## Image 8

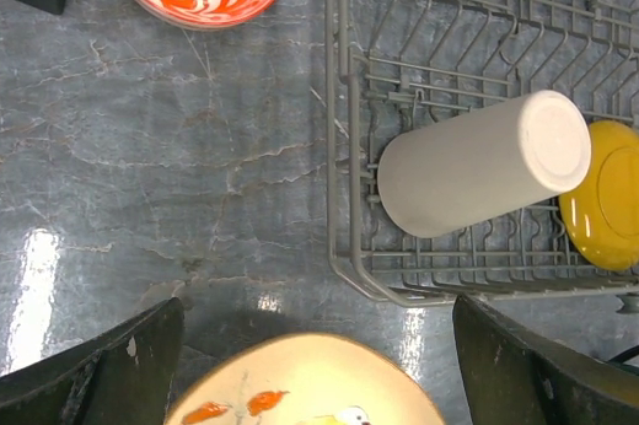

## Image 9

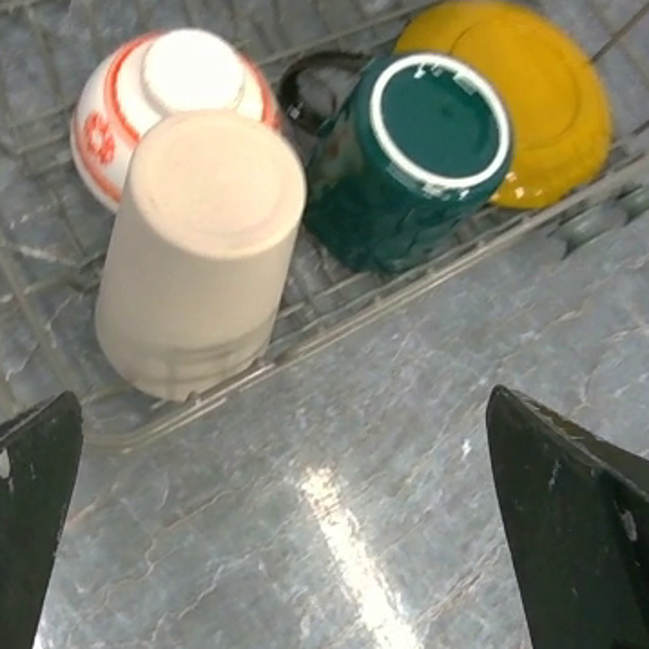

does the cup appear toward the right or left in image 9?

Left.

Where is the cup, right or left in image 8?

Right.

